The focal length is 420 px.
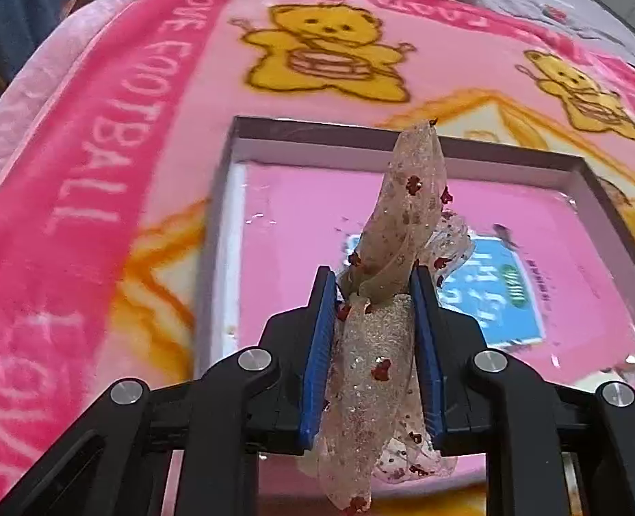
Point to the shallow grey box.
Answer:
(228, 183)

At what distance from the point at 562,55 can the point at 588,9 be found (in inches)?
21.68

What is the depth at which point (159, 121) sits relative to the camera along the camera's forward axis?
0.303 meters

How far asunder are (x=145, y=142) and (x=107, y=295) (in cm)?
12.7

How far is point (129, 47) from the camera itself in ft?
1.137

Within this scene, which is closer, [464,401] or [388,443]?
[464,401]

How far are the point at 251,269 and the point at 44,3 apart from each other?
29.2 centimetres

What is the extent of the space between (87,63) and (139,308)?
0.804ft

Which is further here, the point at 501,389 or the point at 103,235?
the point at 103,235

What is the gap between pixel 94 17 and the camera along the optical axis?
32.4 cm

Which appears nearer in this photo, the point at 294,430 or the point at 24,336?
the point at 294,430

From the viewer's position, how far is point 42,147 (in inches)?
10.40

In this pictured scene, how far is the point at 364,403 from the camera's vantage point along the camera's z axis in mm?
115

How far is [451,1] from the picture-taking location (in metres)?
0.556

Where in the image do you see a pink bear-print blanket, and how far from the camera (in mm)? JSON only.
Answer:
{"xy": [98, 169], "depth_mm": 266}

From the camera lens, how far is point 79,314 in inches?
8.25

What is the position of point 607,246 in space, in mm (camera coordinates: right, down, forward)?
(239, 0, 291)

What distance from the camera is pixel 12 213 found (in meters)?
0.230

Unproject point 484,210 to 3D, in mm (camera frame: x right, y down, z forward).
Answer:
(129, -34, 306)
